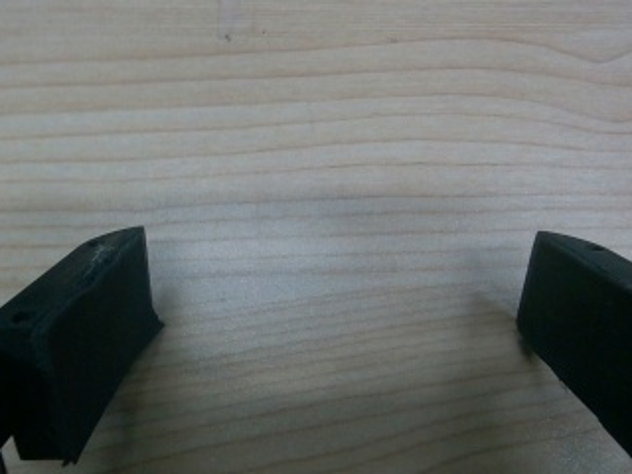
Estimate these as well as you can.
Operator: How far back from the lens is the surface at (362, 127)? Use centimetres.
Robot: Roughly 12.5 cm.
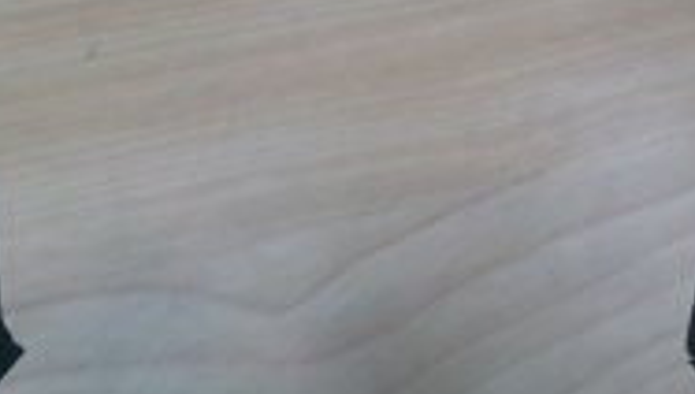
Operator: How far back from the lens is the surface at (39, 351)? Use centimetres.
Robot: Roughly 13.9 cm.
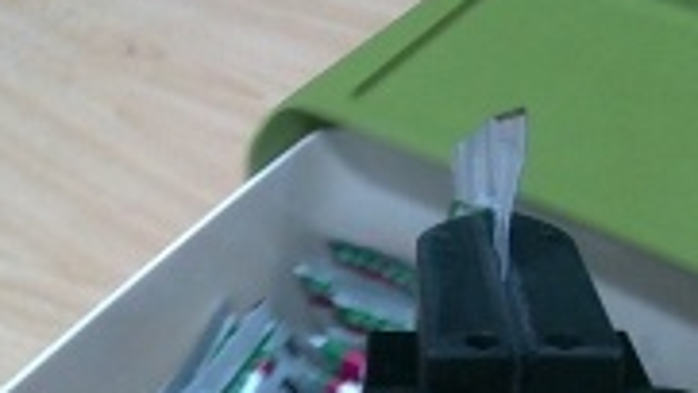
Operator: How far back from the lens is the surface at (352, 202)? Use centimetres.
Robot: Roughly 24.2 cm.
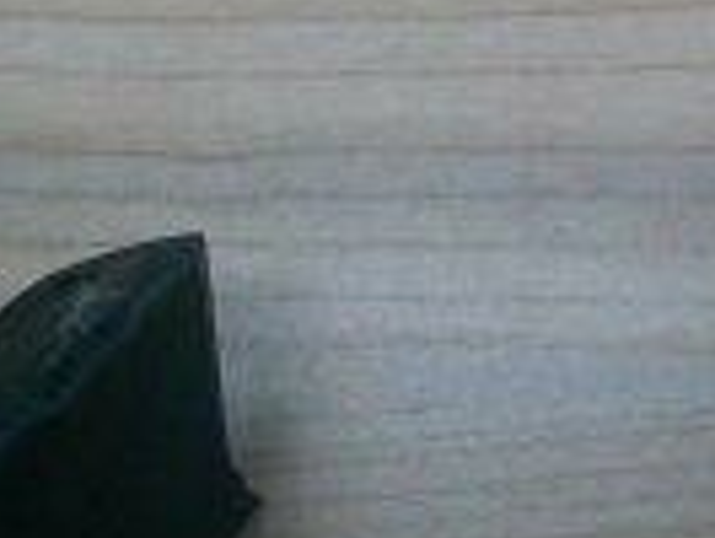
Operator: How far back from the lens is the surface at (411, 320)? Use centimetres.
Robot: Roughly 10.8 cm.
